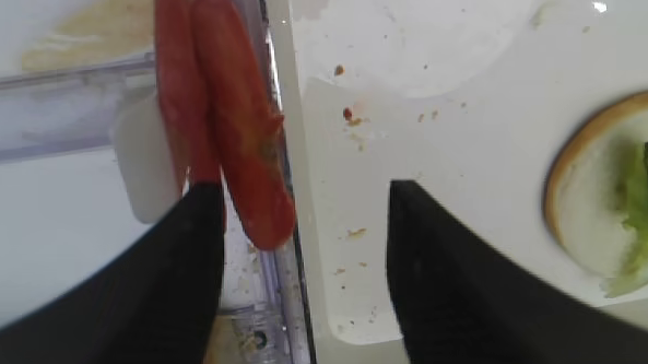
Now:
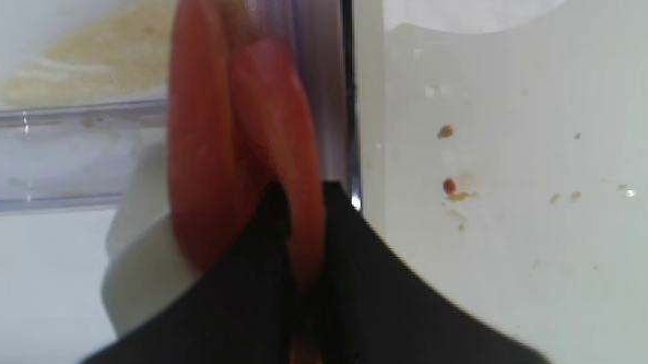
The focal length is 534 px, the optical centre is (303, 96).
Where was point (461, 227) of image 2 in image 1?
[360, 148]
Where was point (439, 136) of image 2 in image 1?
[335, 74]
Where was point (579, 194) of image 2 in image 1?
[437, 112]
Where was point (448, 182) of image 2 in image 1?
[346, 110]
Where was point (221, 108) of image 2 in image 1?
[183, 31]
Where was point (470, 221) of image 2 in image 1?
[366, 142]
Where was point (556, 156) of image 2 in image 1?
[415, 84]
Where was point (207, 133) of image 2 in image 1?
[175, 45]
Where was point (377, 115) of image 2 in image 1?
[291, 61]
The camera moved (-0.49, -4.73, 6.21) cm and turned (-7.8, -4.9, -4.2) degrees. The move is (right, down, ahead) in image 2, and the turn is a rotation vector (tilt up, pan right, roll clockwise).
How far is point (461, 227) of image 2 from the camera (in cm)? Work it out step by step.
Same point in image 1: (360, 148)
Lens distortion: small
Without the rotation = (360, 148) rotated by (7.8, 4.9, 4.2) degrees = (405, 81)
Parallax in y = 81 - 227 = -146 px
Pixels from centre = 81 - 96 = -15 px
Depth = (focal length * move down - pixels from centre * move ahead) / parallax = (534 * (-4.73) - (-15) * 6.21) / (-146) = (-2525.82 - (-93.15)) / (-146) = -2432.67 / (-146) = 16.7 cm
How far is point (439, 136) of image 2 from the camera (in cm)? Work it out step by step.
Same point in image 1: (335, 74)
Lens distortion: small
Without the rotation = (335, 74) rotated by (7.8, 4.9, 4.2) degrees = (386, 4)
Parallax in y = 4 - 136 = -132 px
Pixels from centre = 4 - 96 = -92 px
Depth = (focal length * move down - pixels from centre * move ahead) / parallax = (534 * (-4.73) - (-92) * 6.21) / (-132) = (-2525.82 - (-571.32)) / (-132) = -1954.5 / (-132) = 14.8 cm
